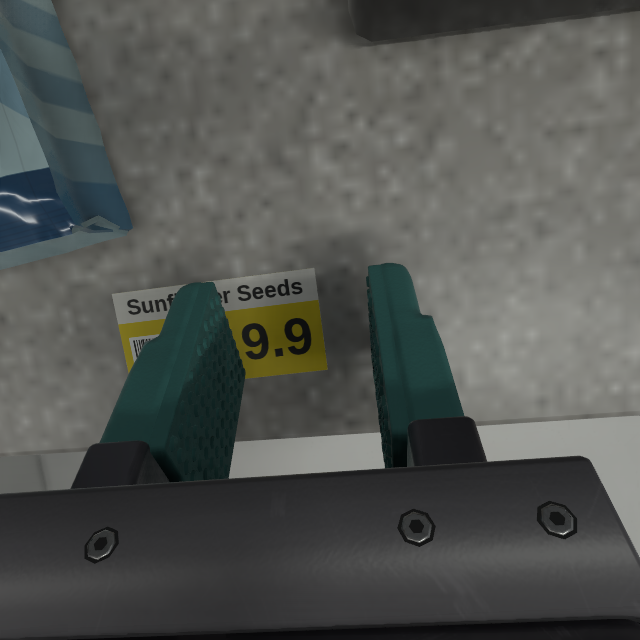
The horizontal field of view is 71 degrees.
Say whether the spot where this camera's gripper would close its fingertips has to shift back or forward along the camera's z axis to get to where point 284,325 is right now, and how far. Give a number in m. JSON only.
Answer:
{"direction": "forward", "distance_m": 0.025}

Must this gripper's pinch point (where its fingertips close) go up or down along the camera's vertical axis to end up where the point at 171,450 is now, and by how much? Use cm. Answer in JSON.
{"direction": "down", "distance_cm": 2.3}

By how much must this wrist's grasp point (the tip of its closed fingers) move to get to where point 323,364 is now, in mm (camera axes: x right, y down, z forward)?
(7, 14, 26)

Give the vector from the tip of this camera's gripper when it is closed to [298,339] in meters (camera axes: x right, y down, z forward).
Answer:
(-0.002, 0.005, 0.025)

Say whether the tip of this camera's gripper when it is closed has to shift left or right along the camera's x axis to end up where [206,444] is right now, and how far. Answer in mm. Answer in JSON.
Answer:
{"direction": "left", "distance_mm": 20}

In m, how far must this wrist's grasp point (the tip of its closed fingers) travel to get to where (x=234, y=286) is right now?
0.036

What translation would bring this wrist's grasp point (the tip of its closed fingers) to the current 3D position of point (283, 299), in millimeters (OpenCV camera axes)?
(-7, -8, 23)

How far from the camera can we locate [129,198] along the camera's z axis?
0.152m

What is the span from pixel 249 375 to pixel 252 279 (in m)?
0.034

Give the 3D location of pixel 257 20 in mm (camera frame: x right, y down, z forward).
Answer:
(-19, -93, 139)

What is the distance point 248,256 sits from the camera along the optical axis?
0.153 m

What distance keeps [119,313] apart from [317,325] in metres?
0.070

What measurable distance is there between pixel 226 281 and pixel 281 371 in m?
0.037

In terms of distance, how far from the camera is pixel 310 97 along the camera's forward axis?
0.468ft

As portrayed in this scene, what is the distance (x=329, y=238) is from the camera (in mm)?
150

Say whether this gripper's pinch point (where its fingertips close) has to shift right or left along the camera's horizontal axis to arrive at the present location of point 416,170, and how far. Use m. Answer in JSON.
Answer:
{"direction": "right", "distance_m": 0.037}

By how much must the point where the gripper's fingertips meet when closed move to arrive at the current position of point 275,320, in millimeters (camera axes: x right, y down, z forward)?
(-10, -1, 24)

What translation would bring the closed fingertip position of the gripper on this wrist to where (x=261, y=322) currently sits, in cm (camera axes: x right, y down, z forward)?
(-1.5, -0.1, 2.5)

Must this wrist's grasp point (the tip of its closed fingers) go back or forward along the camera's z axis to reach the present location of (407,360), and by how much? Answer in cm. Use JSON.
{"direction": "back", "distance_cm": 4.2}

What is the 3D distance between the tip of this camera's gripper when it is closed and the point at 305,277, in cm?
2.6
